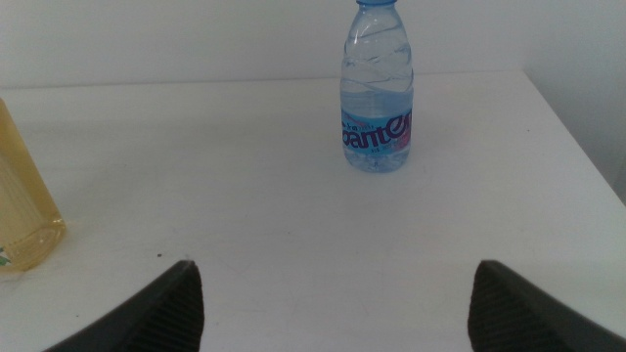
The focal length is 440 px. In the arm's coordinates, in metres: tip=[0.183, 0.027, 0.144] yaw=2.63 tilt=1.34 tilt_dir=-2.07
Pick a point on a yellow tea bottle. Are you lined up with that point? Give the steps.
Yellow tea bottle: at (31, 221)
Going straight down, the gripper lands: below the image
Gap right in the image ~ -0.230 m
Gap up in the image ~ 0.183 m
Image right, in the arm's axes = (cos(yaw), sin(yaw)) = (cos(2.63), sin(2.63)) = (-0.872, 0.490)
Image up, in the arm's axes = (-sin(yaw), cos(yaw)) = (-0.490, -0.872)
Move = gap right * image right + gap up * image up = -0.230 * (-0.872, 0.490) + 0.183 * (-0.490, -0.872) = (0.111, -0.272) m
New position = tip + move = (0.183, 0.027) + (0.111, -0.272) = (0.294, -0.245) m
Length of the move = sqrt(0.111**2 + (-0.272)**2) = 0.294 m
Lined up (within 0.02 m)? 0.294 >= 0.02, so no
